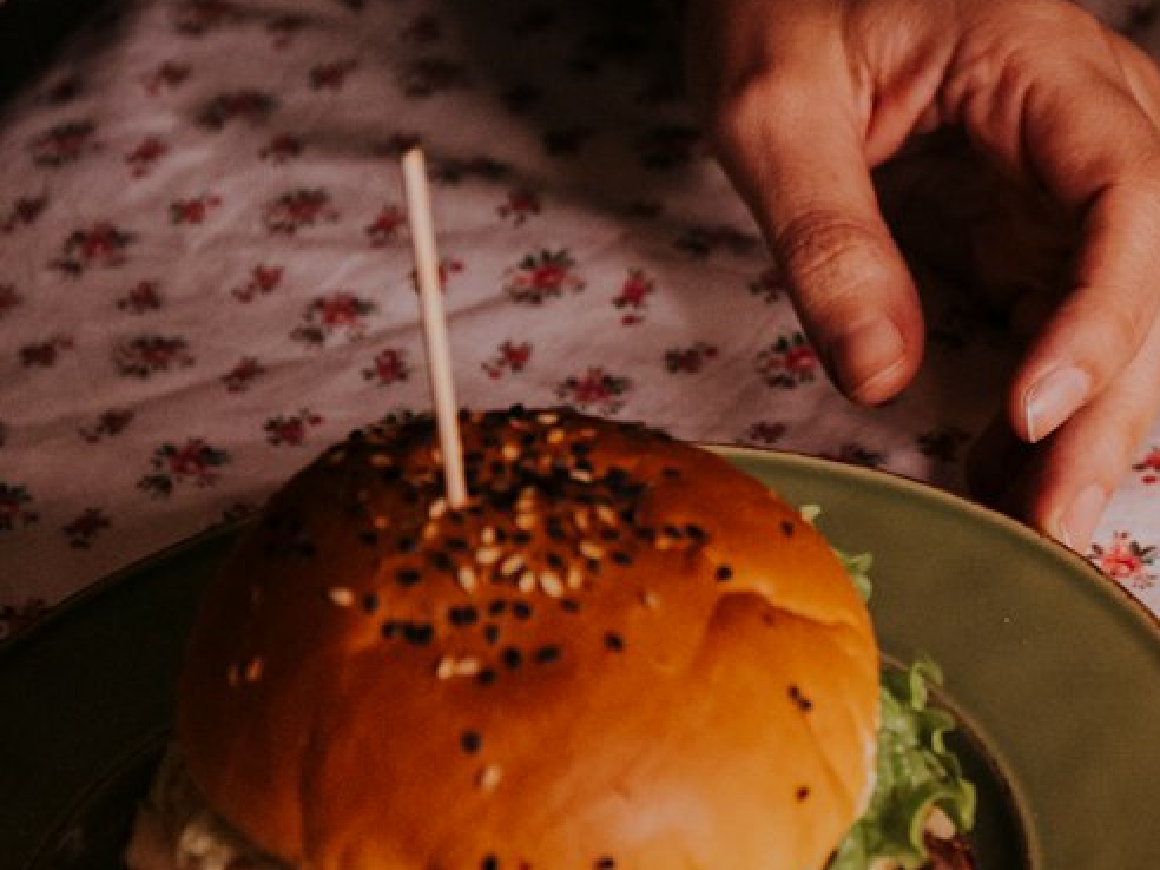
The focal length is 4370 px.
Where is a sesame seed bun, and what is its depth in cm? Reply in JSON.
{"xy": [538, 682], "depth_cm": 64.6}
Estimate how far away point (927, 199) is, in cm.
86.0
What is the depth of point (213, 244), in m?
0.875
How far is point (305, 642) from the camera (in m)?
0.655
